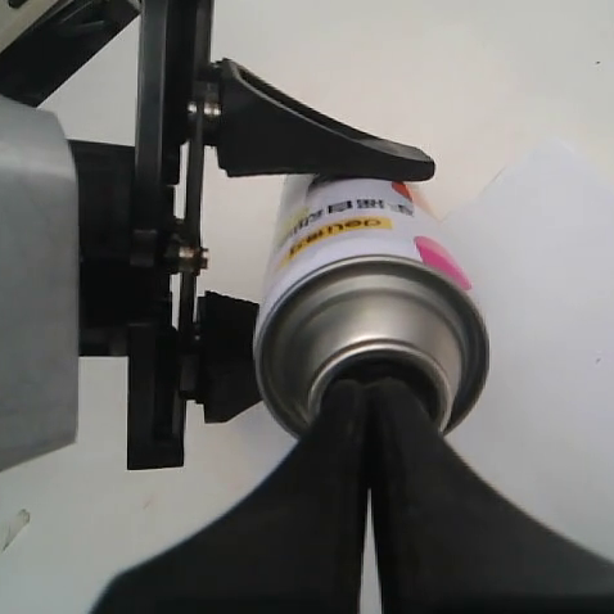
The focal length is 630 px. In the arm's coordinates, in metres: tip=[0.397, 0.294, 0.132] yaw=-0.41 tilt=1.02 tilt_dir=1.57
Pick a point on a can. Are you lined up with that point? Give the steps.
Can: pixel (368, 298)
Going straight down, the gripper lands at: (584, 560)
Gap right in the image ≈ -0.002 m
Gap up in the image ≈ 0.036 m
Image right, in the arm's axes = (cos(yaw), sin(yaw)) = (cos(-0.41), sin(-0.41)) = (0.917, -0.399)
Image up, in the arm's axes = (-sin(yaw), cos(yaw)) = (0.399, 0.917)
Move = gap right × image right + gap up × image up = -0.002 × (0.917, -0.399) + 0.036 × (0.399, 0.917) = (0.013, 0.034) m
Goal = tip + move = (0.397, 0.294) + (0.013, 0.034) = (0.410, 0.328) m
Distance to move = √(0.013² + 0.034²) = 0.036 m
Lined up (within 0.02 m)? 0.036 ≥ 0.02, so no
